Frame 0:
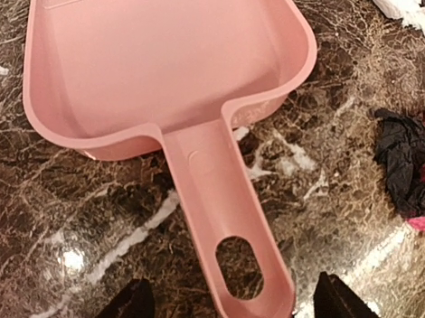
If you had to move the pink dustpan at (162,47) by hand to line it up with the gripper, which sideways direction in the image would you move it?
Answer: Right
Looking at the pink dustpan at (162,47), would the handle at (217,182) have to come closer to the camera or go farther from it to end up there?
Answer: Farther
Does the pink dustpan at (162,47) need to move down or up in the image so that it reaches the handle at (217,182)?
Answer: Down
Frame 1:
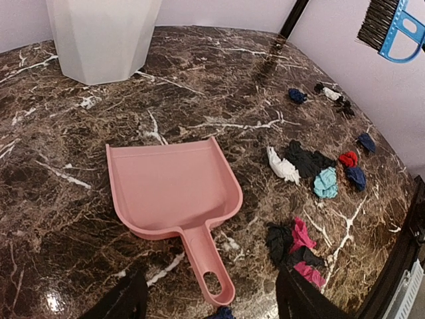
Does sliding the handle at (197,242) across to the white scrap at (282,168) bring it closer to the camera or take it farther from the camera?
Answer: Farther
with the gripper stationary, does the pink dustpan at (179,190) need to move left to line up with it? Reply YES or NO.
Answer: NO
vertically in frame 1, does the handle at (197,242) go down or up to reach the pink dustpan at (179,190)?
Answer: Up
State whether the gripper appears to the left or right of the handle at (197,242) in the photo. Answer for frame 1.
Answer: Right
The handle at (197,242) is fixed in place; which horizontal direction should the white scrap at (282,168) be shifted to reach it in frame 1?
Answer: Left
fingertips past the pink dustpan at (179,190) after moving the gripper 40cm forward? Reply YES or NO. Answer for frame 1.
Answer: YES
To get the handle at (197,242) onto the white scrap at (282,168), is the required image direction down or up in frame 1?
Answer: Up
